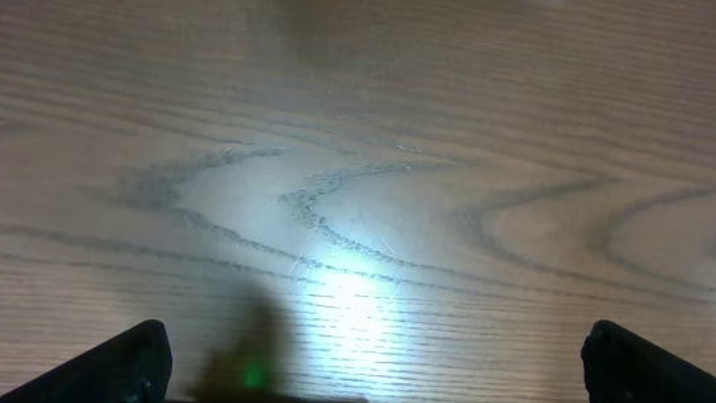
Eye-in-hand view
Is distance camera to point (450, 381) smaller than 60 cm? Yes.
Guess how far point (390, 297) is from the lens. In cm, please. Approximately 29.7 cm.
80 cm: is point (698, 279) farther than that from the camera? No.
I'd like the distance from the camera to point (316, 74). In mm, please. Approximately 251 mm.
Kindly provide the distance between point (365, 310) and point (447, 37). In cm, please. Approximately 18.5 cm.
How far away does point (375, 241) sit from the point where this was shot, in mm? Approximately 284 mm.
